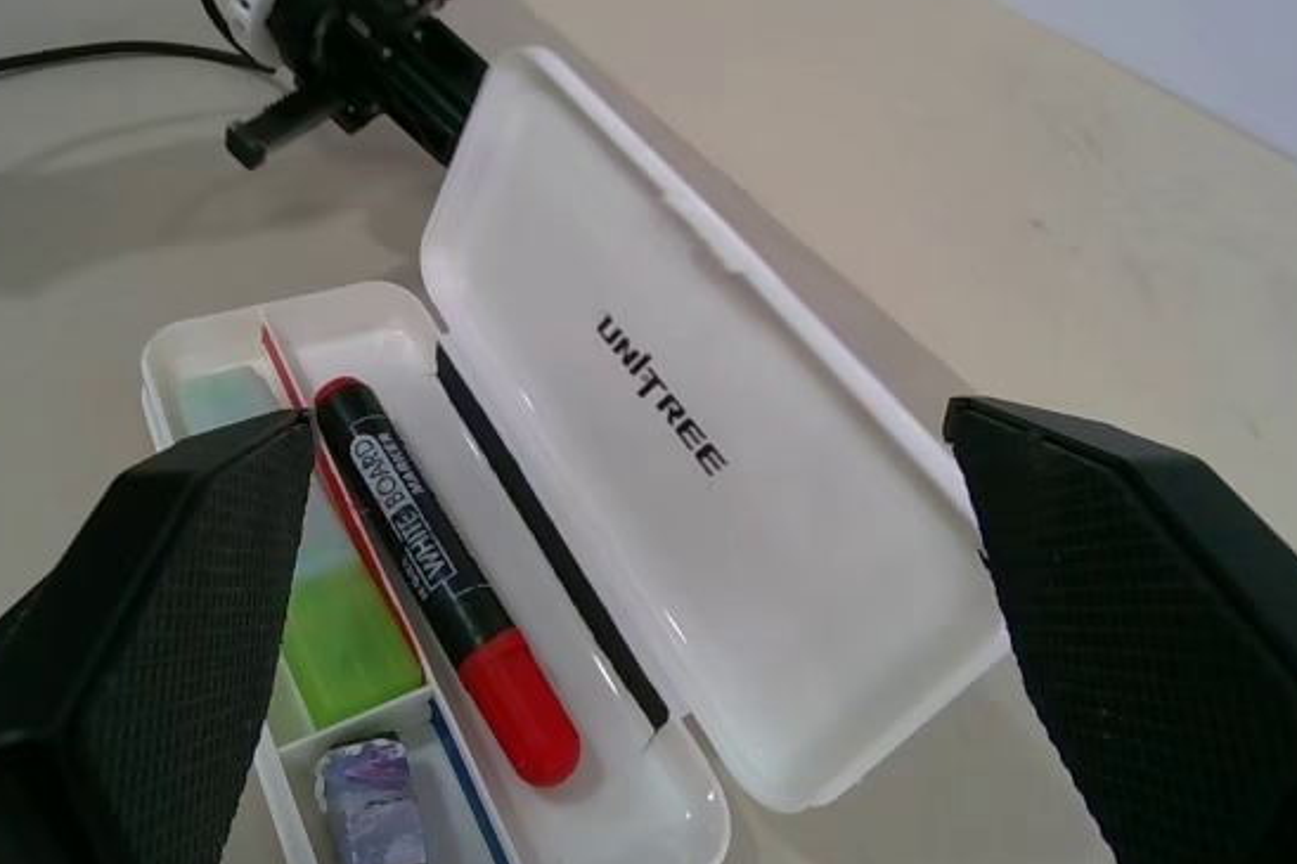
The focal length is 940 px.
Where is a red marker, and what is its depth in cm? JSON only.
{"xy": [495, 666], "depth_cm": 20.8}
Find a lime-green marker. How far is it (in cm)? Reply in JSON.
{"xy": [349, 654], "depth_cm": 20.1}
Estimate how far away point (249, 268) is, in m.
0.309
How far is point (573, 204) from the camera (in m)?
0.249
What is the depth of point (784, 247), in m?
0.379
